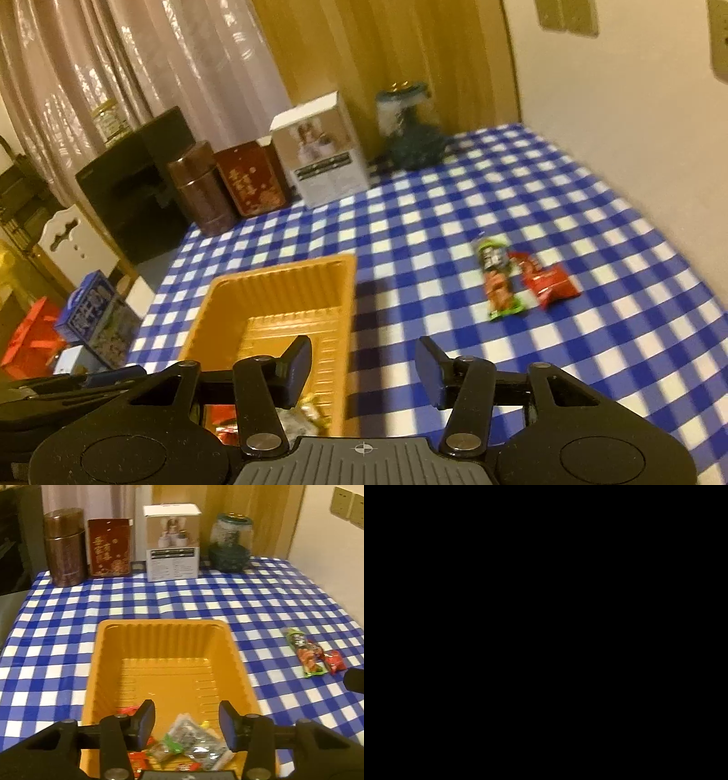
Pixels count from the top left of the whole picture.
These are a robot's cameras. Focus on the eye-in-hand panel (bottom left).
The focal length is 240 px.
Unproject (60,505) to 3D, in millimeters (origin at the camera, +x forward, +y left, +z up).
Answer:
(1205, 743, 788)

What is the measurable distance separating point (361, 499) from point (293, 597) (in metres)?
0.360

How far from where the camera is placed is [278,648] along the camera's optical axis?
44.9cm

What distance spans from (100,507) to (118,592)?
1032mm

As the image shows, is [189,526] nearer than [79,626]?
No

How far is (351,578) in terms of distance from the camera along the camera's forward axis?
0.545 meters

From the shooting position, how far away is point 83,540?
1.799 ft

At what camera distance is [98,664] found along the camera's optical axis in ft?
1.015

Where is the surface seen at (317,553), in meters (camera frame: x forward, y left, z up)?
(0.668, -0.435, 0.262)

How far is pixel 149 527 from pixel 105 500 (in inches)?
39.33

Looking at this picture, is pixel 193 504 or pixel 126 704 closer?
pixel 126 704

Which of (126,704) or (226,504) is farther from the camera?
(226,504)

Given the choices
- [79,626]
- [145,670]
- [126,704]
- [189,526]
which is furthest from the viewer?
[189,526]

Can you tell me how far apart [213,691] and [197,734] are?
3.94 inches

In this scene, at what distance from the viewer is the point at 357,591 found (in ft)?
1.739

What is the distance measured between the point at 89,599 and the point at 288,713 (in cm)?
48.1

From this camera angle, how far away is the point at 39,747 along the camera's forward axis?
6.9cm

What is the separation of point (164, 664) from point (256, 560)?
555 mm

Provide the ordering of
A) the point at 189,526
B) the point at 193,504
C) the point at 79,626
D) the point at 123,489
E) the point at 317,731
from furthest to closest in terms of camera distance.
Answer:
the point at 123,489, the point at 193,504, the point at 189,526, the point at 79,626, the point at 317,731

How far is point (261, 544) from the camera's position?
2.521 ft

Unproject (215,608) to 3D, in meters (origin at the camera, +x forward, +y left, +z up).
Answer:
(0.538, -0.075, 0.053)

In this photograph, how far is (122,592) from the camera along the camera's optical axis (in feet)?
1.880

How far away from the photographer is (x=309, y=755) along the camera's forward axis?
0.202 feet
